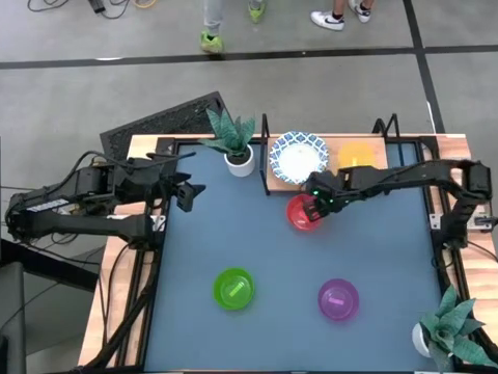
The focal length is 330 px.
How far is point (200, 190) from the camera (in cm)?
82.9
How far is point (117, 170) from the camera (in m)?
0.682
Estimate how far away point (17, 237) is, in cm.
75.2
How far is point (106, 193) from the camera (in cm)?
67.5
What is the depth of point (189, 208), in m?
0.754
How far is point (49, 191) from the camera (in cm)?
68.3
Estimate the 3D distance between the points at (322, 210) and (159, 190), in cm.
43.1
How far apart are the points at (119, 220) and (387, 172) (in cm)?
70.9
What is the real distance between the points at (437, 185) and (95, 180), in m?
0.701
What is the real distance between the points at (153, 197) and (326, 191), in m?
0.407
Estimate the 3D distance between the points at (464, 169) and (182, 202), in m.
0.628
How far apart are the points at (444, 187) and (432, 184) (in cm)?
2.5
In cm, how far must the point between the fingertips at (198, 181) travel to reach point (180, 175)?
4.9
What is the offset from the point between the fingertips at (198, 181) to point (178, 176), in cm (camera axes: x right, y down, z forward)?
-4.7, -1.3, -1.3
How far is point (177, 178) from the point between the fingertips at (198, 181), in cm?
5.2
